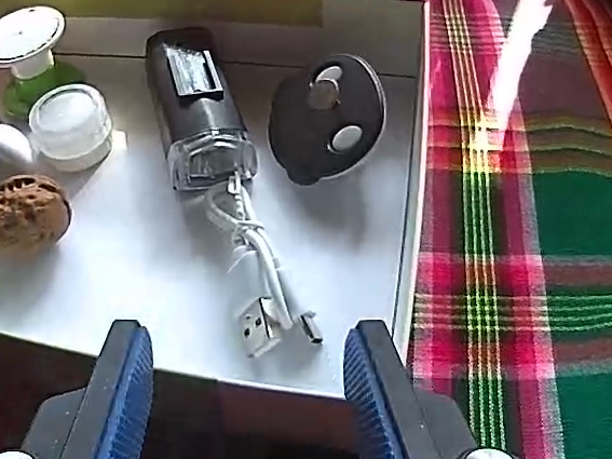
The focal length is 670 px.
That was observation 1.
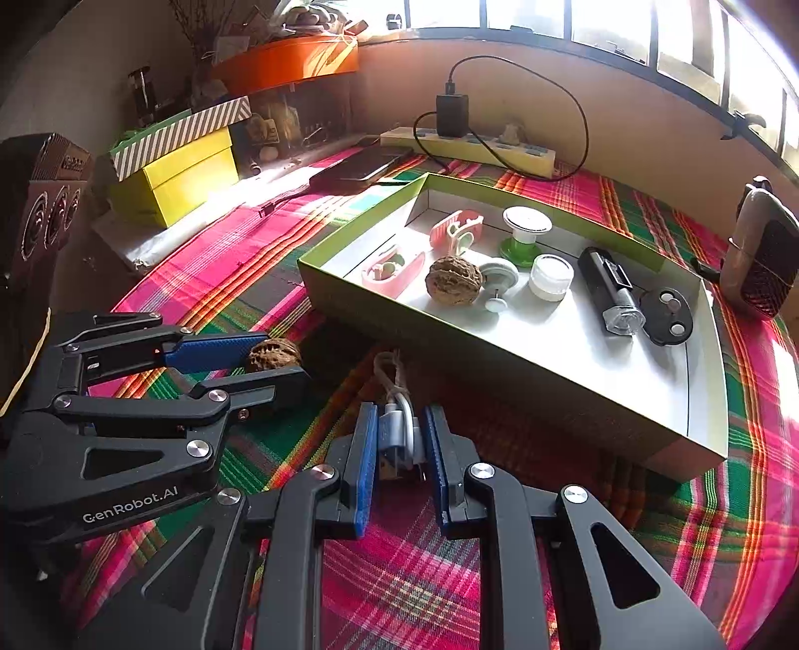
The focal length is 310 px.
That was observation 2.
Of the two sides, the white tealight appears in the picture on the right.
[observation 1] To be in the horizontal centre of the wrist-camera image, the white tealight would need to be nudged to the right.
